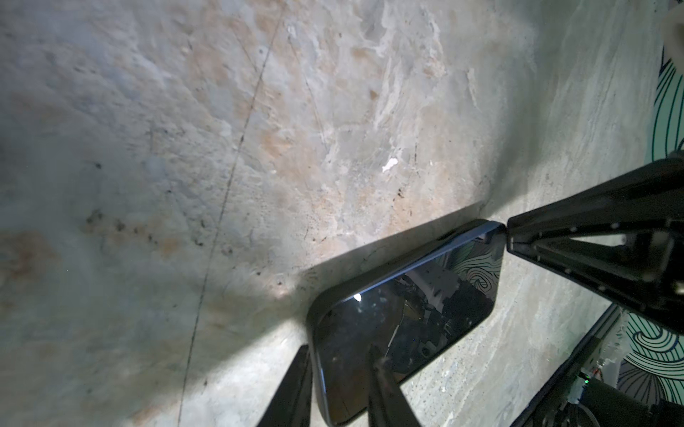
### Say how far pixel (203, 414) is from pixel (616, 180). Measure in millimetres.
229

### Could you check if the phone seen at (403, 325) is closer to the camera than 80 millimetres? Return a boolean.
False

### How much more remote from the camera is pixel (481, 411) than pixel (153, 399) in millimetres?
136

### What's the depth of pixel (211, 292) in this frame in millimetres?
92

### Report the depth value at pixel (174, 165). Measure in millimetres.
81

### How far away does pixel (203, 414) sit from the point where this was shot in millimetres?
97

### Pixel (616, 180) or pixel (100, 77): which one is nearer the camera?
pixel (100, 77)

